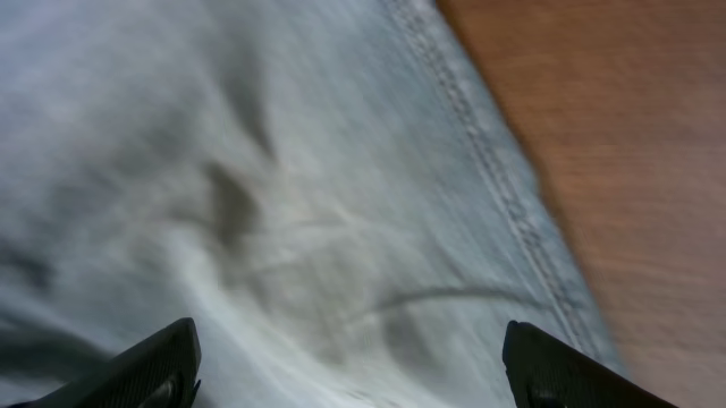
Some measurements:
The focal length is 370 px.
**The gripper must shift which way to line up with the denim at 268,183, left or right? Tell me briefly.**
In the photo, the denim at 268,183 is found to the left of the gripper.

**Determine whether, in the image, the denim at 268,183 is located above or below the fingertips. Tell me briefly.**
In the image, the denim at 268,183 is above the fingertips.

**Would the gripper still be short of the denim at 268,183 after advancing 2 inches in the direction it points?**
yep

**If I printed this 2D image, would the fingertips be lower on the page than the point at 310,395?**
Nope.

